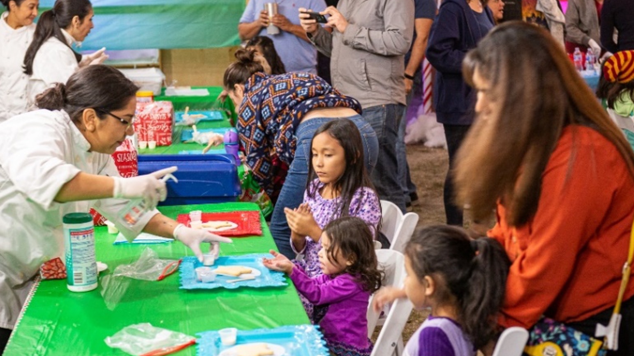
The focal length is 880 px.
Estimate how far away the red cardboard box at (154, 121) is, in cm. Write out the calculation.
Endpoints: (154, 101), (153, 147)
Actual size ≈ 23.8 cm
Apparent size = √((154 − 153)² + (147 − 101)²) = 46 px
Depth = focal length × actual size / apparent size = 880 × 23.8 / 46 = 455.3 cm
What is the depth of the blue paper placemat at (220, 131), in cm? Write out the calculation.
Endpoints: (181, 131), (234, 130)
Actual size ≈ 29.0 cm
Apparent size = √((234 − 181)² + (131 − 130)²) = 53 px
Depth = focal length × actual size / apparent size = 880 × 29.0 / 53 = 481.5 cm
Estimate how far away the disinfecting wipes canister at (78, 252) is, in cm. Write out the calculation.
Endpoints: (77, 212), (84, 291)
Actual size ≈ 21.2 cm
Apparent size = √((84 − 77)² + (291 − 212)²) = 79 px
Depth = focal length × actual size / apparent size = 880 × 21.2 / 79 = 236.2 cm
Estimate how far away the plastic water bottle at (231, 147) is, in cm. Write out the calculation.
Endpoints: (234, 128), (237, 166)
Actual size ≈ 18.5 cm
Apparent size = √((237 − 234)² + (166 − 128)²) = 38 px
Depth = focal length × actual size / apparent size = 880 × 18.5 / 38 = 428.4 cm
